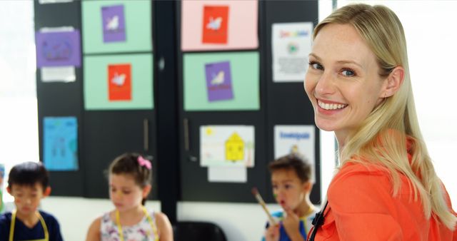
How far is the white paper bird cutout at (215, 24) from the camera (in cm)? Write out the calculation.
Opposite edges: (206, 24), (221, 24)
Physical size ~ 9.1 cm
Apparent size = 221 - 206 = 15 px
Focal length ~ 490 px
Depth = focal length * physical size / apparent size = 490 * 9.1 / 15 = 297.3 cm
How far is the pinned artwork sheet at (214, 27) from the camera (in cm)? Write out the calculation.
Opposite edges: (216, 5), (214, 43)
Physical size ~ 24.0 cm
Apparent size = sqrt((216 - 214)**2 + (43 - 5)**2) = 38 px
Depth = focal length * physical size / apparent size = 490 * 24.0 / 38 = 309.5 cm
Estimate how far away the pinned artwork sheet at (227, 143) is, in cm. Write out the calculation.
Opposite edges: (199, 146), (254, 146)
Physical size ~ 34.9 cm
Apparent size = 254 - 199 = 55 px
Depth = focal length * physical size / apparent size = 490 * 34.9 / 55 = 310.9 cm
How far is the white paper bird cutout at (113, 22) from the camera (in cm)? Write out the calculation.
Opposite edges: (115, 15), (115, 29)
Physical size ~ 9.4 cm
Apparent size = 29 - 15 = 14 px
Depth = focal length * physical size / apparent size = 490 * 9.4 / 14 = 329.0 cm
